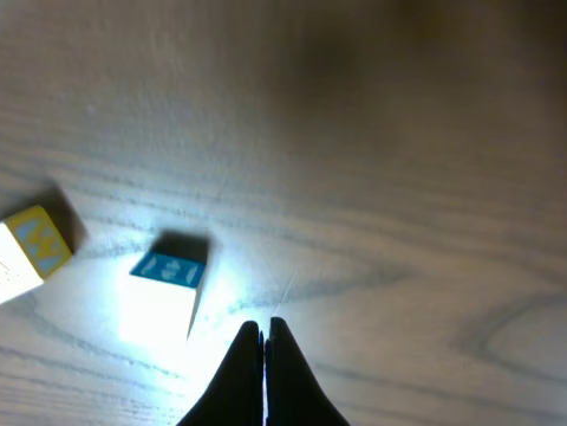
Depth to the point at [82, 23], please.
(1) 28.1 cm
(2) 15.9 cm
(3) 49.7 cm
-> 2
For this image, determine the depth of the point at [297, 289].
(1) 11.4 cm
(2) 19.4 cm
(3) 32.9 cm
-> 2
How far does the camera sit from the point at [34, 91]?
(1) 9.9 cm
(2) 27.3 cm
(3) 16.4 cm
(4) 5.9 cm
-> 3
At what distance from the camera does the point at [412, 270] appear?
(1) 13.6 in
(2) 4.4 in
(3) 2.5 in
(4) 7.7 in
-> 4
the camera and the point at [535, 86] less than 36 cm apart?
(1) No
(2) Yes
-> 2
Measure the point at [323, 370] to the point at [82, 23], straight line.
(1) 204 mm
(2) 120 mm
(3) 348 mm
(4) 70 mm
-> 1
